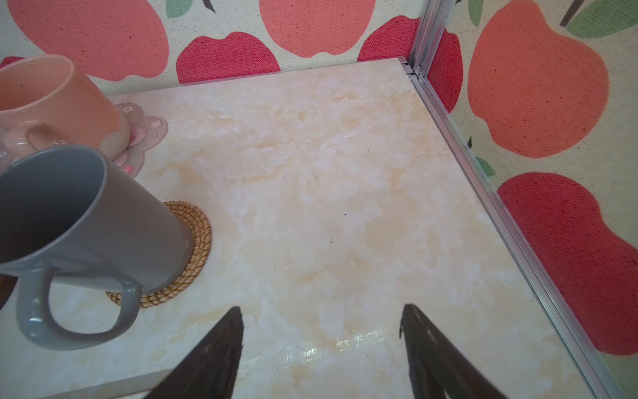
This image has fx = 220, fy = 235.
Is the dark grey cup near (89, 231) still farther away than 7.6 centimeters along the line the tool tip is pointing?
no
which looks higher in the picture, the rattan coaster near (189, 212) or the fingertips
In the picture, the rattan coaster near (189, 212) appears higher than the fingertips.
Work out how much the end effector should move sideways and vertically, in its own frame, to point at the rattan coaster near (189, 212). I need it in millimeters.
You'd move 149 millimeters left and 50 millimeters down.
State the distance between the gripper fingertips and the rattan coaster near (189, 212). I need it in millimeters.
Around 224 millimeters to the rattan coaster near (189, 212).
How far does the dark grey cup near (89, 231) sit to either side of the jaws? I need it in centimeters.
Looks like 13.8 centimeters left.
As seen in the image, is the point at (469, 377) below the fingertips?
Yes.
